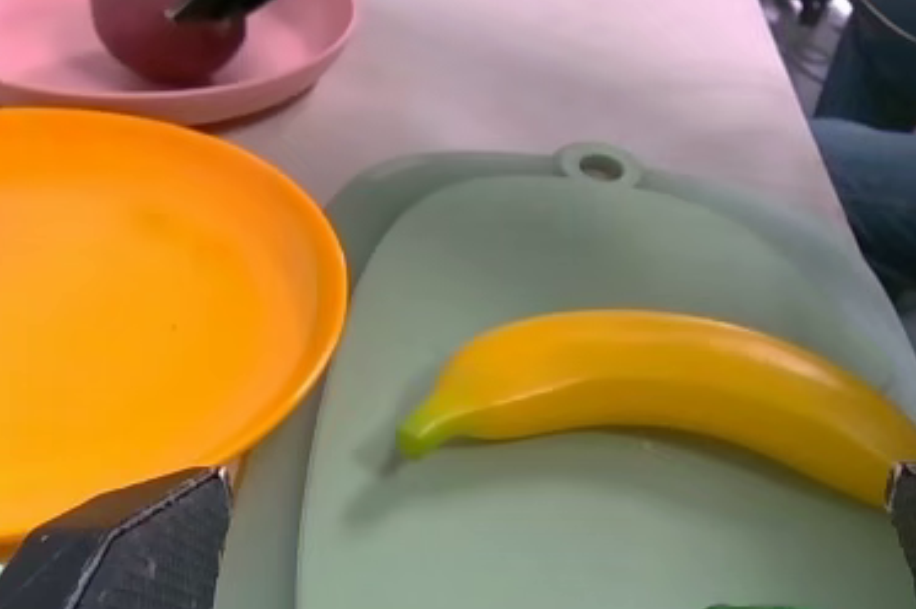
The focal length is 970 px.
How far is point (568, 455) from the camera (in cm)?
27.8
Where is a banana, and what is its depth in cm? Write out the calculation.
Location: (568, 372)
Edges: (439, 373), (915, 425)
Span in the image = sqrt((915 - 439)**2 + (425 - 373)**2) = 479 px
True span ~ 13.7 cm
Distance from the camera = focal length * true span / span in the image = 970 * 13.7 / 479 = 27.7 cm
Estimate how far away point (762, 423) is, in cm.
27.6
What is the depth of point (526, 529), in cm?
25.7
